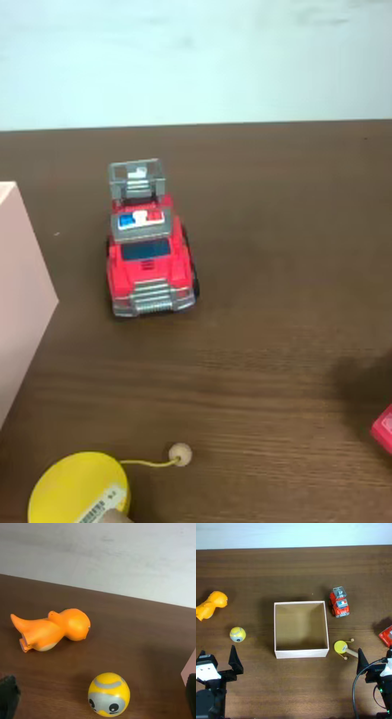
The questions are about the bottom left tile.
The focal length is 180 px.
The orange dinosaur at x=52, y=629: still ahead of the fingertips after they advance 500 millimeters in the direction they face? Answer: No.
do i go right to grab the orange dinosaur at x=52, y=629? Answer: No.
